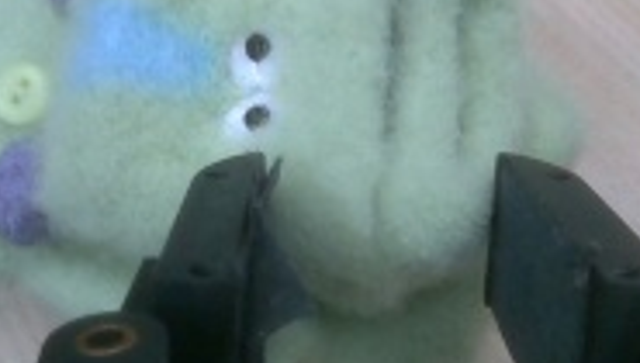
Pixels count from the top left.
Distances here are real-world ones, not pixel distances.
### What is the direct line distance between pixel <43, 267> and pixel <91, 281>? Tell me briefly.
~8 millimeters

### Figure out whether pixel <562, 50> or pixel <43, 267> is nearer the camera. Answer in a sentence.
It looks like pixel <43, 267> is nearer.

### does pixel <593, 57> exceed 300 millimeters in distance from the camera
Return a boolean.
false

